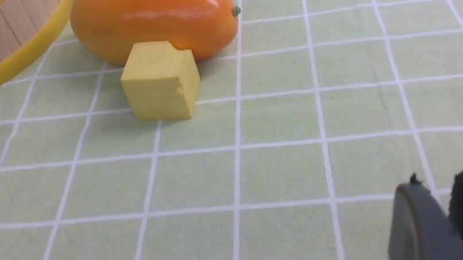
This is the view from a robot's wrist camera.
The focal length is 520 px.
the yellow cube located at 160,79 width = 53 mm.
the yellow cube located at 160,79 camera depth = 307 mm.
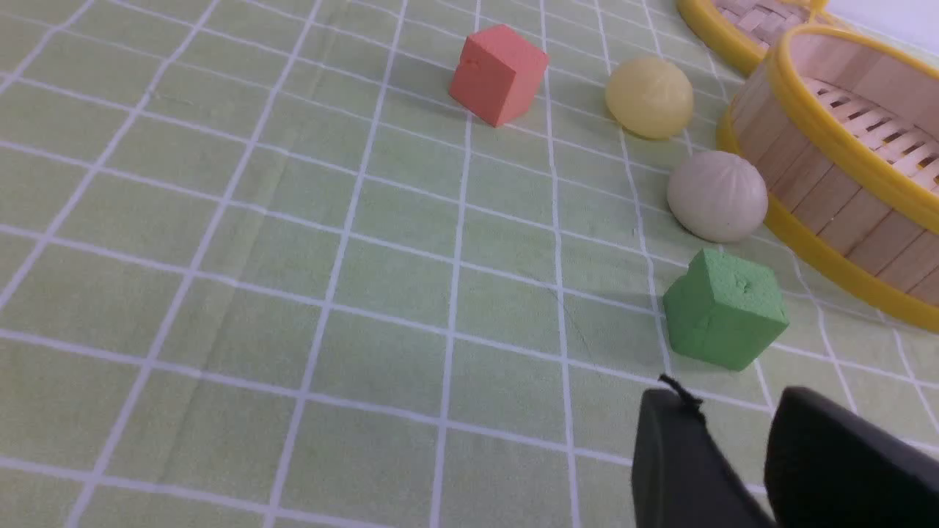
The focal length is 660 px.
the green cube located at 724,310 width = 50 mm.
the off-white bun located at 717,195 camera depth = 337 mm.
